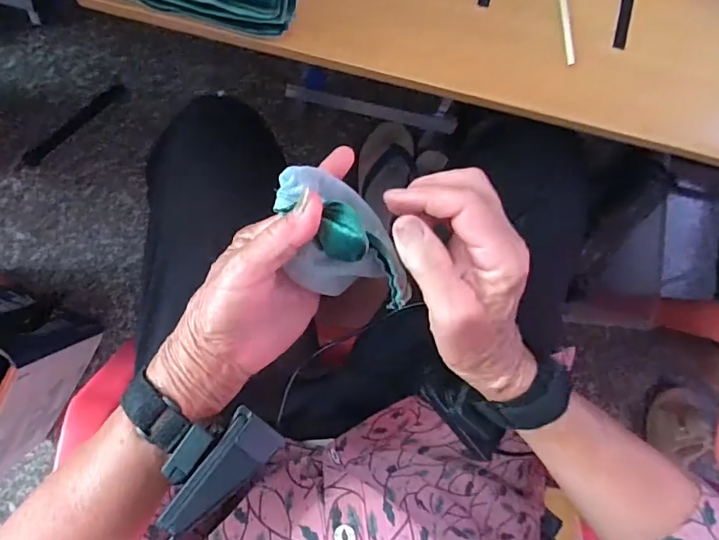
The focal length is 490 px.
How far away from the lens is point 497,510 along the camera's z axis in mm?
415

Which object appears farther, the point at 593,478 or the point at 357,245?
the point at 593,478

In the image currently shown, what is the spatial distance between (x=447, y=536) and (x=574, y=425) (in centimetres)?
11.3

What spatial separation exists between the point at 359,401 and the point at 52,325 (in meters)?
0.414

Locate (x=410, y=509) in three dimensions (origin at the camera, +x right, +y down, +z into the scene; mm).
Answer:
(33, 168, 356)

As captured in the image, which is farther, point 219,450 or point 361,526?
point 361,526

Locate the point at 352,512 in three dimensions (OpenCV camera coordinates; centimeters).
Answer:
(-0.6, 15.2, 31.4)

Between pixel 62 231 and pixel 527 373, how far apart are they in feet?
2.406

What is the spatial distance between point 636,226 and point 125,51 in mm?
869

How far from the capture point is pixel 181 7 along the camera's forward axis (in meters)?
0.314

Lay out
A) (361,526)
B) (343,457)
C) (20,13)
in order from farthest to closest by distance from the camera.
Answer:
(20,13)
(343,457)
(361,526)

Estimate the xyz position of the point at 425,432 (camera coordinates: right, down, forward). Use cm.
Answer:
(5.4, 13.9, 43.3)

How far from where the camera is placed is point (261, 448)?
281 millimetres

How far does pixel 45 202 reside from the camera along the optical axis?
2.424 ft

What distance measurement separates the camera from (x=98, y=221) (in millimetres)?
758

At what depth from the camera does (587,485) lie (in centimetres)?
34.0

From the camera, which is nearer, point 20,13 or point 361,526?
point 361,526

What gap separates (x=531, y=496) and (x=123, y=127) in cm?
76.9

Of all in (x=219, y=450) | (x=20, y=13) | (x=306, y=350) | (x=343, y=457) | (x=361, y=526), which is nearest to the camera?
(x=219, y=450)

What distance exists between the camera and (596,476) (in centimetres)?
33.2

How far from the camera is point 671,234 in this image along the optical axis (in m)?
0.967

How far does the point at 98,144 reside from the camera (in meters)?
0.762

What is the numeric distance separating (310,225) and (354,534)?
0.192 metres
